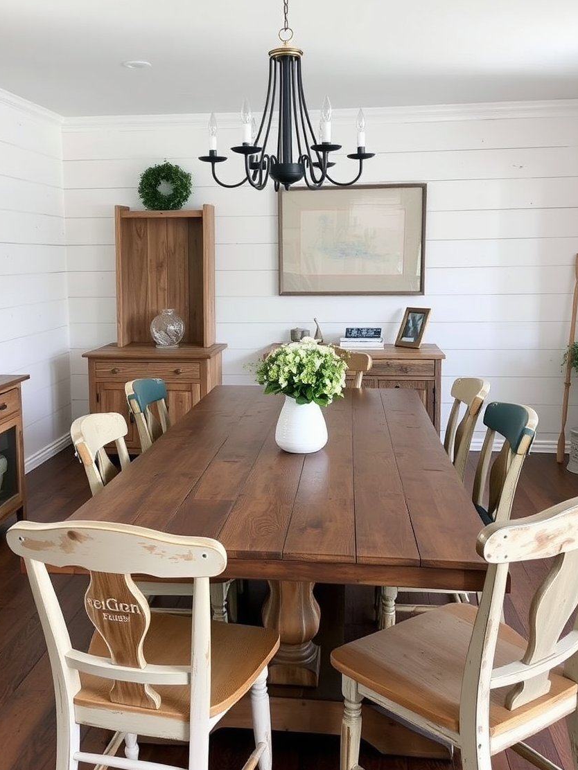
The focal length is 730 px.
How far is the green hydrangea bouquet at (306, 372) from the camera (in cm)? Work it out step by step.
Opposite edges: (255, 371), (346, 371)
Physical span ≈ 29.8 cm
Span in pixels = 346 - 255 = 91 px
Distance = focal length · physical span / span in pixels = 730 · 29.8 / 91 = 239.1 cm
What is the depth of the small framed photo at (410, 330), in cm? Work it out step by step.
Opposite edges: (418, 307), (406, 347)
Physical span ≈ 29.5 cm
Span in pixels = √((418 - 406)² + (347 - 307)²) = 42 px
Distance = focal length · physical span / span in pixels = 730 · 29.5 / 42 = 512.7 cm
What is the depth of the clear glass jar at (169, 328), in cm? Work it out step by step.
Opposite edges: (166, 308), (166, 348)
Physical span ≈ 28.1 cm
Span in pixels = 348 - 308 = 40 px
Distance = focal length · physical span / span in pixels = 730 · 28.1 / 40 = 512.8 cm
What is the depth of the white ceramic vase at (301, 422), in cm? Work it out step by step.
Opposite edges: (290, 397), (290, 453)
Physical span ≈ 19.2 cm
Span in pixels = 453 - 397 = 56 px
Distance = focal length · physical span / span in pixels = 730 · 19.2 / 56 = 250.3 cm
